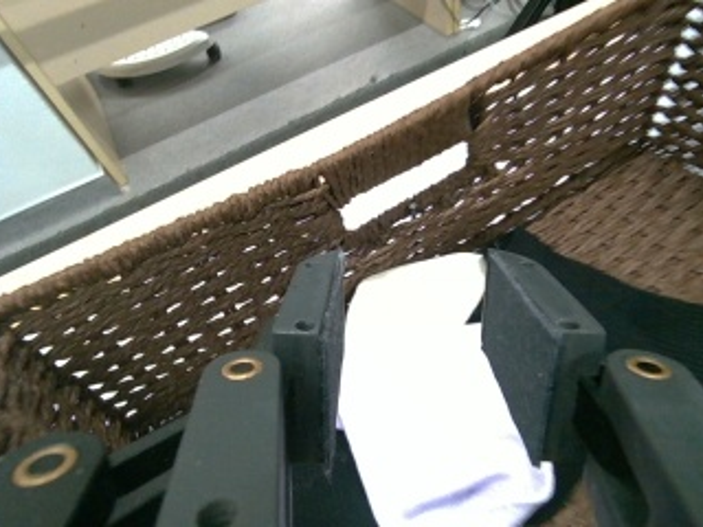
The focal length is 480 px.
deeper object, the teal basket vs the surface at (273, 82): no teal basket in this image
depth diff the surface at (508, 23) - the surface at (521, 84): 135.7 cm
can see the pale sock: true
